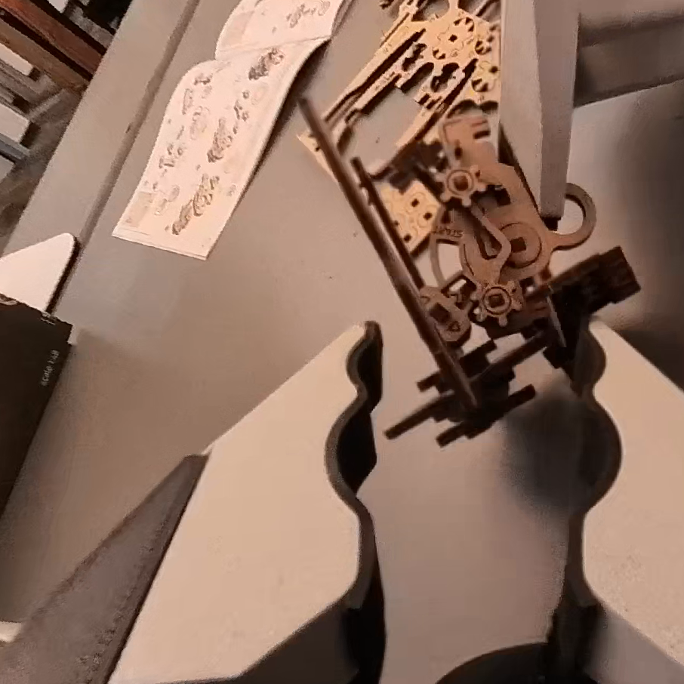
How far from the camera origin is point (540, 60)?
0.420ft

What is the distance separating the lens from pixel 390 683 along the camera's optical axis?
0.170 meters

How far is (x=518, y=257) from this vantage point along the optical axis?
0.137 m

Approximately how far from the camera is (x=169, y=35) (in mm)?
599

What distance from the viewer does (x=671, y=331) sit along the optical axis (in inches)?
6.04

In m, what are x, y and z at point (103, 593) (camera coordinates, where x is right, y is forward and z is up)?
(-0.027, 0.079, -0.030)

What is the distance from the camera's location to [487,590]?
0.161m

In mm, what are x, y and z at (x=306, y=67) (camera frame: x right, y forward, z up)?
(-13, 386, 161)

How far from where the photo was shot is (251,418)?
10.7 cm

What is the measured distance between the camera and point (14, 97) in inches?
183.95

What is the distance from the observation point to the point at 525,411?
17.6 centimetres
